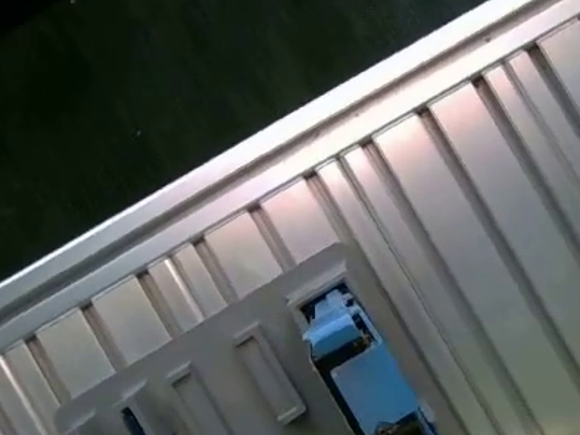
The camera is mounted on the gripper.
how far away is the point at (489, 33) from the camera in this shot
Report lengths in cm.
The point at (489, 33) sits about 35.7 centimetres away.

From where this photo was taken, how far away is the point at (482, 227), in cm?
I'd estimate 35.1 centimetres.

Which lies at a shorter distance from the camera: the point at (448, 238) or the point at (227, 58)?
Pretty sure it's the point at (448, 238).

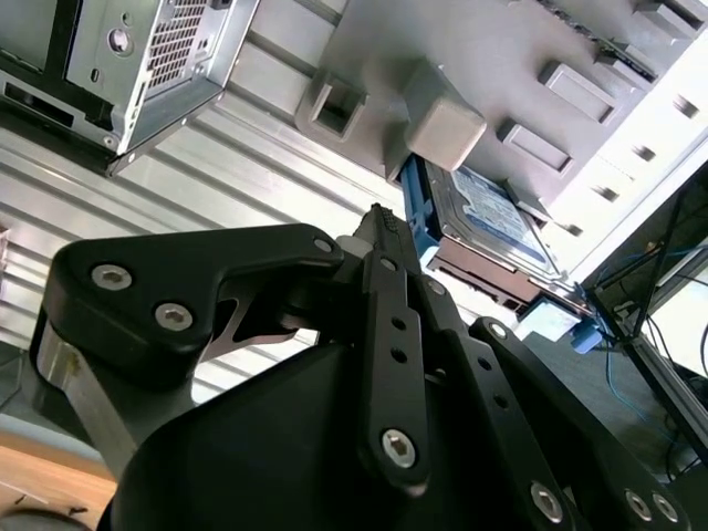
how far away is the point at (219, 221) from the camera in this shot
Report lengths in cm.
The point at (219, 221) sits about 39.0 centimetres away.

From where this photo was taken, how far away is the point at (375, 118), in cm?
I'd estimate 33.2 centimetres.

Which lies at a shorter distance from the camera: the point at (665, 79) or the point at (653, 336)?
Pretty sure it's the point at (665, 79).

